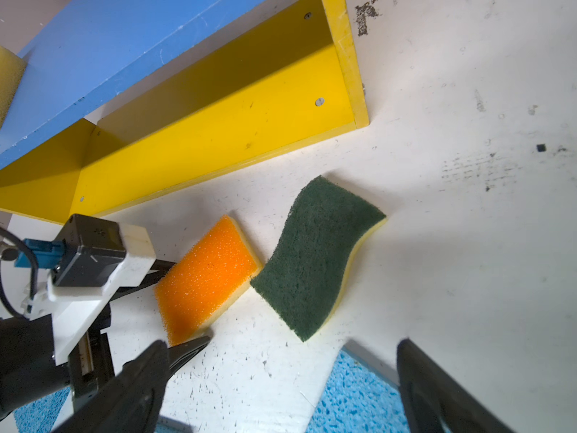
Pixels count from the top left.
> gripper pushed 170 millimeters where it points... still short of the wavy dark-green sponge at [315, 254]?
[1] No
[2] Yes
[1] No
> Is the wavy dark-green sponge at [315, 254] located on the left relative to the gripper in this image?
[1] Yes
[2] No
[2] No
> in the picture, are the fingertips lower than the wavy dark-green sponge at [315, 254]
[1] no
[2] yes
[2] yes
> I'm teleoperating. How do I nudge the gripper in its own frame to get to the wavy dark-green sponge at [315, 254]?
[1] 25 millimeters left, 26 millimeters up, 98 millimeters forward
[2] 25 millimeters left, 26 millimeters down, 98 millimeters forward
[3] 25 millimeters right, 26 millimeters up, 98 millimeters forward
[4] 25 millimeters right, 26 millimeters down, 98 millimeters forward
[4] 25 millimeters right, 26 millimeters down, 98 millimeters forward
